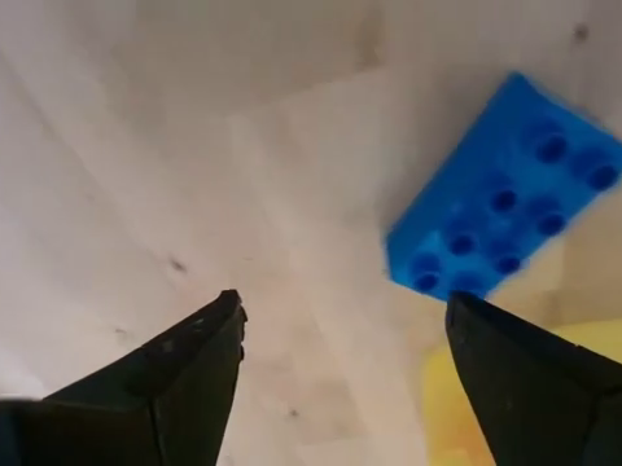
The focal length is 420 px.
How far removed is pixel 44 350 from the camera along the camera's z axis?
0.189 metres

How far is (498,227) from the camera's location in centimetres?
10.9

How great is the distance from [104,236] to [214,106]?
2.55 inches

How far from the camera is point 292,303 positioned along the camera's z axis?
162 millimetres

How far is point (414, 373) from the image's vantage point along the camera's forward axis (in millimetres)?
188

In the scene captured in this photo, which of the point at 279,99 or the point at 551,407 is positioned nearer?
the point at 551,407

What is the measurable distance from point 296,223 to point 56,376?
15.4 cm

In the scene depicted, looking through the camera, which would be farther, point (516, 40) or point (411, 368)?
point (411, 368)

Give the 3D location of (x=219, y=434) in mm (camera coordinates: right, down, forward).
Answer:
(-19, 41, 85)

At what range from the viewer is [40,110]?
4.57 inches

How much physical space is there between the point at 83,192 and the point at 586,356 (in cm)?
13.8

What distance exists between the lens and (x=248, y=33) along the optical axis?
0.333ft

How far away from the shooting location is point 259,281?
155 mm

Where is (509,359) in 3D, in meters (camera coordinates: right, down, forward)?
(0.039, 0.025, 0.081)

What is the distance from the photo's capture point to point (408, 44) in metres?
0.101

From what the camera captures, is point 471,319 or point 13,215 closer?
point 471,319

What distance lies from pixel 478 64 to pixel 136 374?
10.1 centimetres
